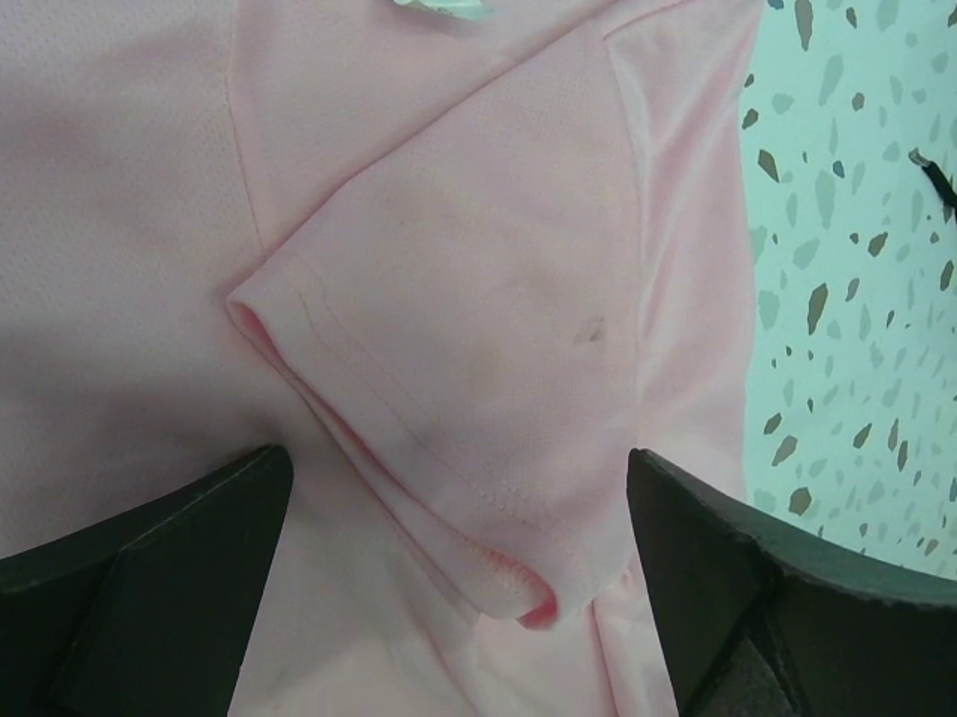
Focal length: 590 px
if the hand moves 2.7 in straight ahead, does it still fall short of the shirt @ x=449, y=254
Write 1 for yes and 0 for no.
0

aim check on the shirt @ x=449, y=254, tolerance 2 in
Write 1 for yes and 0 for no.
1

